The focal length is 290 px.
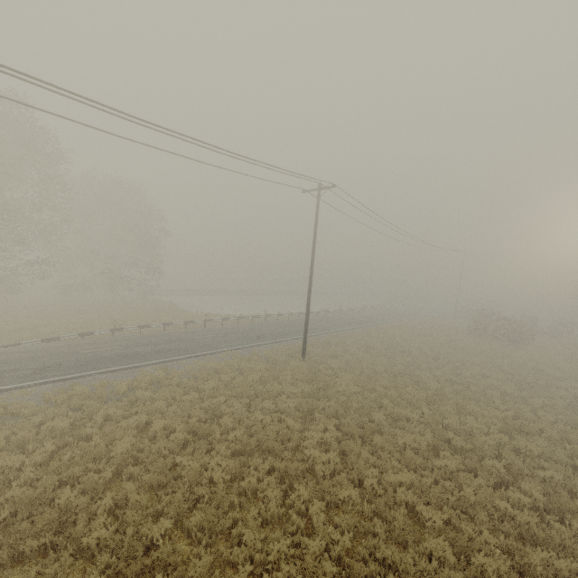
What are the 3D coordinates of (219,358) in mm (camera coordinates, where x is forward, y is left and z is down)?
(19625, 4692, 4692)

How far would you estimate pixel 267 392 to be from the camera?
1487 cm

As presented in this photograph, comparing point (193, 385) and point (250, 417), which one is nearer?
point (250, 417)

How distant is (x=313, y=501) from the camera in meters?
7.95

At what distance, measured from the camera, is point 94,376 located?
49.0 ft

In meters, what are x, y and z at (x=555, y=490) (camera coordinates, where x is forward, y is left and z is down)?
(9.02, -8.33, 6.30)

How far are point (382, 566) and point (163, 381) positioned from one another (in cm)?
1164

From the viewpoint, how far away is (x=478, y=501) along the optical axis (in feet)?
26.6

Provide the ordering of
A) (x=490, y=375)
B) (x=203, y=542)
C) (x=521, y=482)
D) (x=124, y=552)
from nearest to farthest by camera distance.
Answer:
(x=124, y=552) → (x=203, y=542) → (x=521, y=482) → (x=490, y=375)

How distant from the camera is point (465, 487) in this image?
8555mm

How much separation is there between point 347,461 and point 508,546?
4294 mm

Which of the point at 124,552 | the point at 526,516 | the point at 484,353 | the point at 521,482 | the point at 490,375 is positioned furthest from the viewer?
the point at 484,353

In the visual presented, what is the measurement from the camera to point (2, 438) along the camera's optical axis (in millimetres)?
9320

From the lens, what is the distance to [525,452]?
11219 millimetres

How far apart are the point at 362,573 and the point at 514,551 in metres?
4.05

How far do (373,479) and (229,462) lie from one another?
425 cm

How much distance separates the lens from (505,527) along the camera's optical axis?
748 centimetres

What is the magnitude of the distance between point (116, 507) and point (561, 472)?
1354 centimetres

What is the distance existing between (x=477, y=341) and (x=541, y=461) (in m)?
23.2

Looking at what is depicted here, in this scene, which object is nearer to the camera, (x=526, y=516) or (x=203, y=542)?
(x=203, y=542)

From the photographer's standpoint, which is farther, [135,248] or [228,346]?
[135,248]

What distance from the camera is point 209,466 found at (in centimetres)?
882
